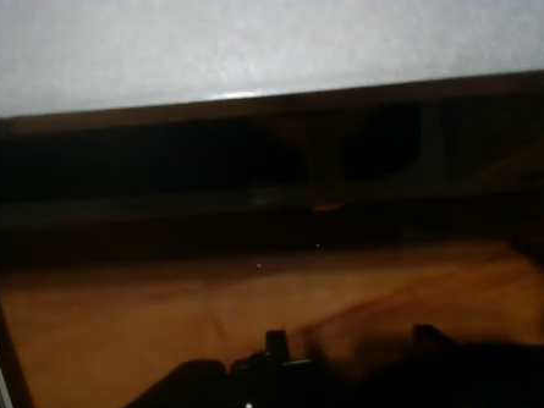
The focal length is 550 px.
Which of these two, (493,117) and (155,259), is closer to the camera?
(493,117)

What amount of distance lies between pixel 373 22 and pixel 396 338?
11.39 inches

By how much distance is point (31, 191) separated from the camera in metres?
0.32

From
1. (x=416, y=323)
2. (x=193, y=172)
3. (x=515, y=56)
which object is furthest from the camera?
(x=416, y=323)

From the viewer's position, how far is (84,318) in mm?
370

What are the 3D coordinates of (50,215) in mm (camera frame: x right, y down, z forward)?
(-130, 7, 322)

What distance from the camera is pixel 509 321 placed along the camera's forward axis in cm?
35.2

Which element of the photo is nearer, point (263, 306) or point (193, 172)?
point (193, 172)

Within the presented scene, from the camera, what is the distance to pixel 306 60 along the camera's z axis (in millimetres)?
99

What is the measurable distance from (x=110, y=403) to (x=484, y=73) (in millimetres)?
340

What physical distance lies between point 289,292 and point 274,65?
27.7 centimetres

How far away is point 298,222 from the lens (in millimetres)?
367

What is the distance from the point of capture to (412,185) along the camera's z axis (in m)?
0.31

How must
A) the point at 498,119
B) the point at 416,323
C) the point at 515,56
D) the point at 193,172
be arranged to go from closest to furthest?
the point at 515,56, the point at 498,119, the point at 193,172, the point at 416,323

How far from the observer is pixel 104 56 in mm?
101

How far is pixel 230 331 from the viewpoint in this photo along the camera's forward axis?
36.3 cm

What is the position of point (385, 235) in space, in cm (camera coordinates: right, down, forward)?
(7.4, 2.0, 36.2)

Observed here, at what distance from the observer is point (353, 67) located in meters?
0.10

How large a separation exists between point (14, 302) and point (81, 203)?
110 mm

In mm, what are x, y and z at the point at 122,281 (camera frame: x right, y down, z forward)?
(-101, 53, 371)

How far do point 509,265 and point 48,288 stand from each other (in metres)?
0.30

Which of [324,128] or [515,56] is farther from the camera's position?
[324,128]

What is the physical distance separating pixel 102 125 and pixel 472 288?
30.3cm
